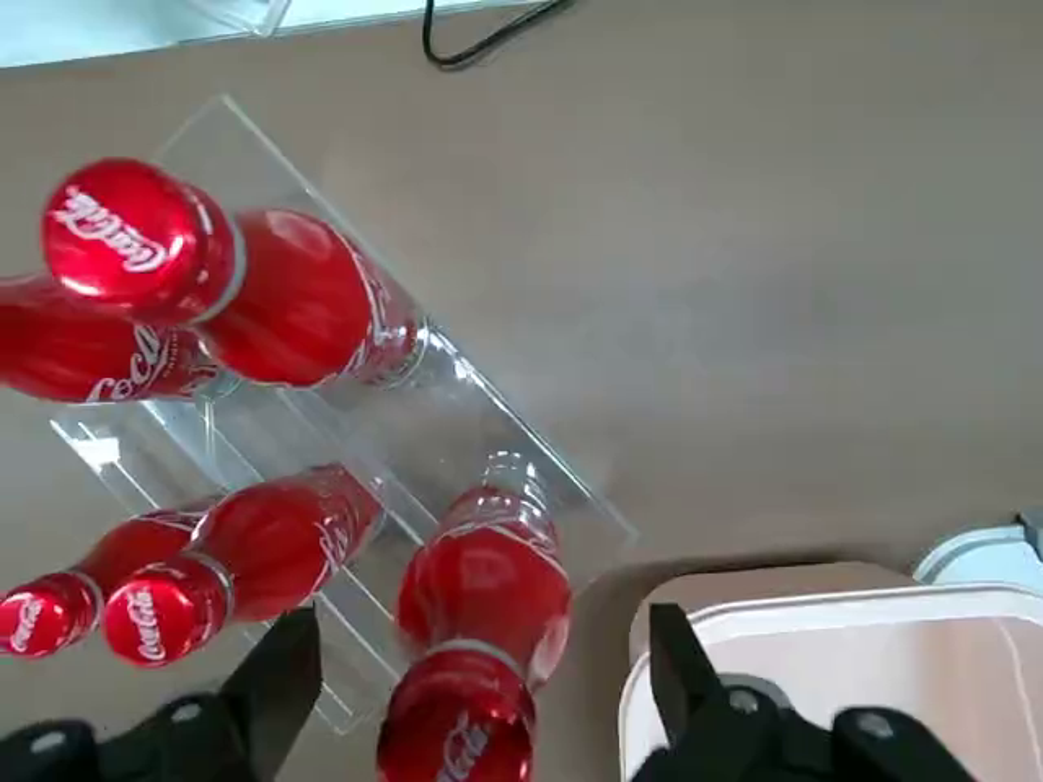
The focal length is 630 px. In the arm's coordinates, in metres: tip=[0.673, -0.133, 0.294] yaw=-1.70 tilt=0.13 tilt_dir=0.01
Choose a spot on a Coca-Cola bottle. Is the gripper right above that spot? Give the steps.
Coca-Cola bottle: pixel (473, 652)
Going straight down, the gripper lands at: (489, 614)
Offset right in the image ≈ -0.001 m
Offset up in the image ≈ 0.005 m (measured parallel to the ground, though from here the point appears below the landing spot)
Image right, in the arm's axes = (cos(yaw), sin(yaw)) = (cos(-1.70), sin(-1.70)) = (-0.129, -0.992)
Image up, in the arm's axes = (-sin(yaw), cos(yaw)) = (0.992, -0.129)
Move = offset right × image right + offset up × image up = -0.001 × (-0.129, -0.992) + 0.005 × (0.992, -0.129) = (0.005, 0.000) m
Goal = tip + move = (0.673, -0.133) + (0.005, 0.000) = (0.678, -0.133) m
Distance to move = √(0.005² + 0.000²) = 0.005 m
Lined up (within 0.02 m)? 0.005 < 0.02, so yes
